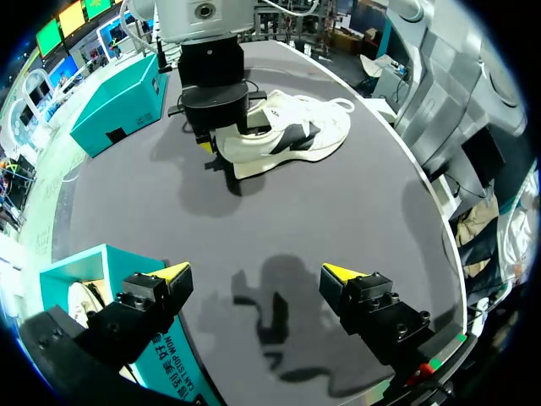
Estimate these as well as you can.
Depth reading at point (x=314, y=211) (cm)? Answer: about 30.1 cm
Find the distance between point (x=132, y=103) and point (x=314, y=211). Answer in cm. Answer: about 51.8 cm
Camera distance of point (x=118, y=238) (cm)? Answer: about 27.7 cm
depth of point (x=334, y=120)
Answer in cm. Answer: about 30.6 cm
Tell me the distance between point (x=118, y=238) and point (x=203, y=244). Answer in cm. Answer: about 20.4 cm
